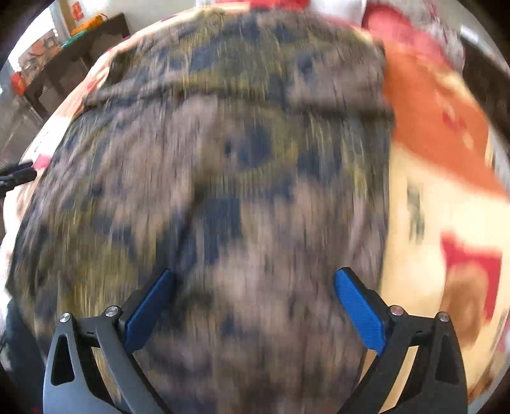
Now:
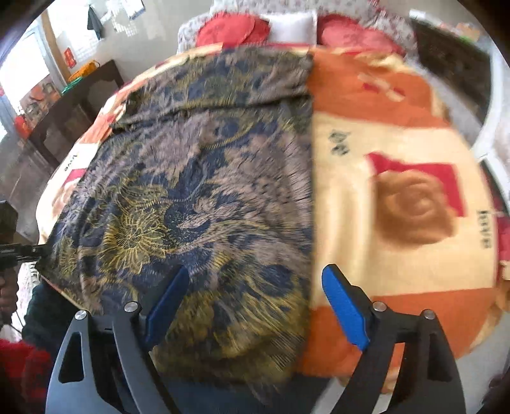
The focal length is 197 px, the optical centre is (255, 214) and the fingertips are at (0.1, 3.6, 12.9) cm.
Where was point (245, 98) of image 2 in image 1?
[284, 87]
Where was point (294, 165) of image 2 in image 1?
[365, 270]
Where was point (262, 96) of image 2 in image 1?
[317, 92]
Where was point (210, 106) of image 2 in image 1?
[221, 88]
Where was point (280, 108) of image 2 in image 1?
[345, 126]
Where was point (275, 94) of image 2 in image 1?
[340, 96]
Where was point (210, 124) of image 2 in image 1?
[218, 126]
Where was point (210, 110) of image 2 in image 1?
[220, 96]
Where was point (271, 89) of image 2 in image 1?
[332, 84]
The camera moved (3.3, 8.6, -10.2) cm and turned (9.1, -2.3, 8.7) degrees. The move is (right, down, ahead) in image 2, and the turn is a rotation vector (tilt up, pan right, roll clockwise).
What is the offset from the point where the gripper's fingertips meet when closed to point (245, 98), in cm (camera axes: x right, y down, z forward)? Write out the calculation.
Same point in image 1: (284, 87)
Lens distortion: too large to triangulate
Estimated depth ≈ 26.4 cm
Right of the camera ≈ -1.6 cm
Down from the camera ≈ -17.8 cm
From the fingertips = (right, down, depth) − fingertips = (-1.6, -17.8, 26.4) − (0.1, 3.6, 12.9) = (-1.7, -21.4, 13.5) cm
Is that point where the fingertips would close? no
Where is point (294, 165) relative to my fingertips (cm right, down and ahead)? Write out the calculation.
Same point in image 1: (365, 270)
Lens distortion: large, but it has little effect on this depth
Corrected for the turn = (365, 270) rotated by (-9.1, 2.3, -8.7) degrees = (392, 288)
Shift in y = 288 − 165 = 123 px
Pixels from centre = 288 − 214 = 74 px
Depth = (focal length × move down − pixels from centre × move ahead) / shift = (197 × 8.6 − 74 × (-10.2)) / 123 = (1694.2 − (-754.8)) / 123 = 2449 / 123 = 19.9 cm
Right of the camera ≈ 4.0 cm
Down from the camera ≈ -5.1 cm
From the fingertips = (right, down, depth) − fingertips = (4.0, -5.1, 19.9) − (0.1, 3.6, 12.9) = (3.9, -8.7, 7.0) cm
Is that point where the fingertips would close? no
